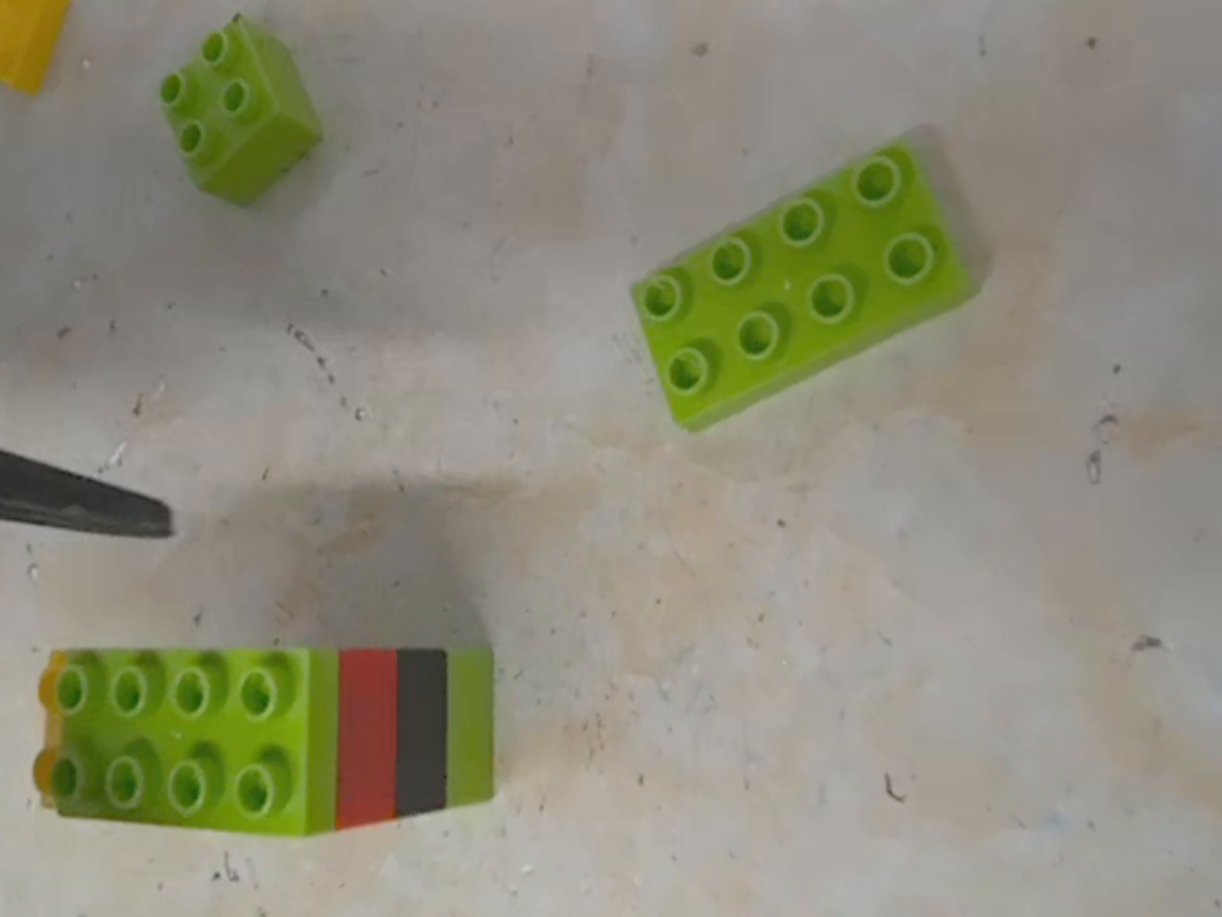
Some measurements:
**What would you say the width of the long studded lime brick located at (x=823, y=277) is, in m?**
Just about 0.033 m.

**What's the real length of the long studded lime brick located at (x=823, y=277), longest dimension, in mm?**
That's around 64 mm.

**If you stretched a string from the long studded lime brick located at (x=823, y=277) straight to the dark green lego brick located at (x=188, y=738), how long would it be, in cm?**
It comes to 14.7 cm.

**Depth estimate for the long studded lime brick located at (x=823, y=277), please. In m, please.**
0.251 m, roughly.

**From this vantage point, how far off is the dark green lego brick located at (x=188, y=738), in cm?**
Estimated at 24.2 cm.

